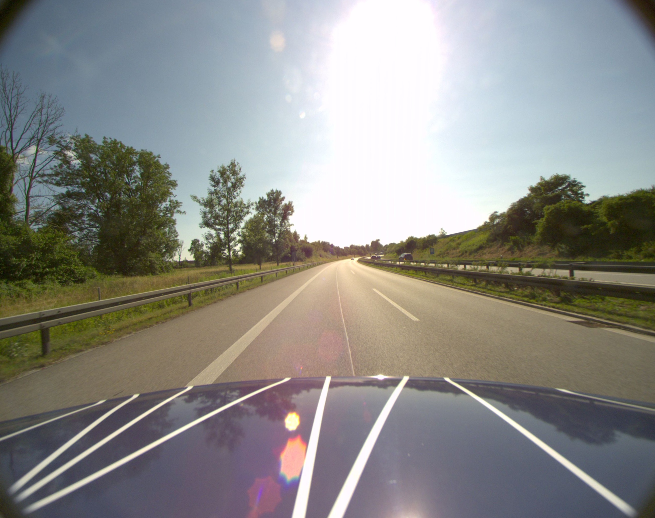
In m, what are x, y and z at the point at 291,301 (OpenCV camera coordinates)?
(-1.45, 1.58, 9.09)

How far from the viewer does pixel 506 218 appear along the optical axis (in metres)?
39.2

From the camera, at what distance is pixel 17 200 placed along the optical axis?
19.9 m

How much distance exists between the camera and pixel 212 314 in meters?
7.40

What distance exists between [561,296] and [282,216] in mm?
41480

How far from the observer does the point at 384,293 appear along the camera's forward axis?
35.2 ft

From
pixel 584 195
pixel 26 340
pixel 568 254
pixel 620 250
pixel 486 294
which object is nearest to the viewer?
pixel 26 340

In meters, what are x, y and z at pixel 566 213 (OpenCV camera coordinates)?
(25.48, -5.16, 24.63)

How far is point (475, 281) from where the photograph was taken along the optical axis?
398 inches

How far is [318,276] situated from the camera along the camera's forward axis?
70.1 ft

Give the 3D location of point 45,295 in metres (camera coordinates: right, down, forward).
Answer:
(-21.76, 2.56, 17.65)

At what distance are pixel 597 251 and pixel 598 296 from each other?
78.5 feet

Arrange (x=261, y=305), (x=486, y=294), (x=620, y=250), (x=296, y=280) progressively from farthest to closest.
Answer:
(x=620, y=250), (x=296, y=280), (x=486, y=294), (x=261, y=305)

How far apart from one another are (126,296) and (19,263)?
13.1 m

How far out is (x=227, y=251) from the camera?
24.7 metres

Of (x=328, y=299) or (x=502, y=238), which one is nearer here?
(x=328, y=299)

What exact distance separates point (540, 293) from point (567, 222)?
25.4 meters

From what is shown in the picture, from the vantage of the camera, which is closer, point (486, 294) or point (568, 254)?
point (486, 294)

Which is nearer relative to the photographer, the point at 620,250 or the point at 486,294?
the point at 486,294

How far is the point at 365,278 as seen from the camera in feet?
60.2

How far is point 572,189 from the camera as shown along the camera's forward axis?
3307cm

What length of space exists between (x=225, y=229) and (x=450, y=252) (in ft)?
147

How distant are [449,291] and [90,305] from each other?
54.9ft
